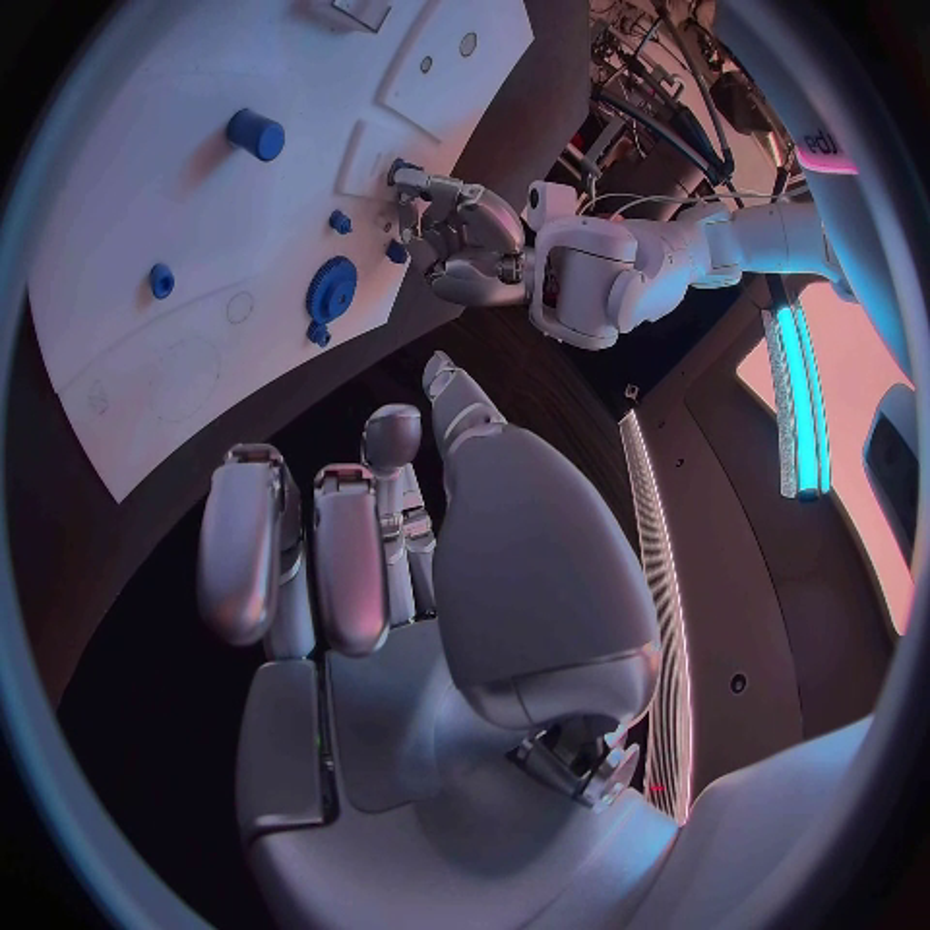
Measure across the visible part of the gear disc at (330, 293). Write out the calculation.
Physical span ≈ 7.7 cm
Edges: (306, 334), (350, 261)
Apparent span = √((350 − 306)² + (334 − 261)²) = 85 px
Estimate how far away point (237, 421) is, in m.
0.217
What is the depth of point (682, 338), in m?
2.110
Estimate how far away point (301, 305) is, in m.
0.207
